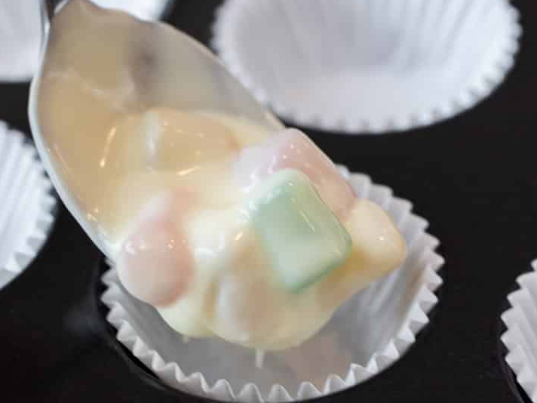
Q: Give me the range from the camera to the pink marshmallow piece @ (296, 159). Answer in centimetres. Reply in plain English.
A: The depth is 27.5 cm.
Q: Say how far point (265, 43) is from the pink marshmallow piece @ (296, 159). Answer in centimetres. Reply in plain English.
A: I'd say 7.8 cm.
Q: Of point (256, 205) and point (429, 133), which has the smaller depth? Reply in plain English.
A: Going with point (256, 205).
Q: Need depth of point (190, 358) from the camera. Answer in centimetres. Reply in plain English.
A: It's roughly 29.3 cm from the lens.
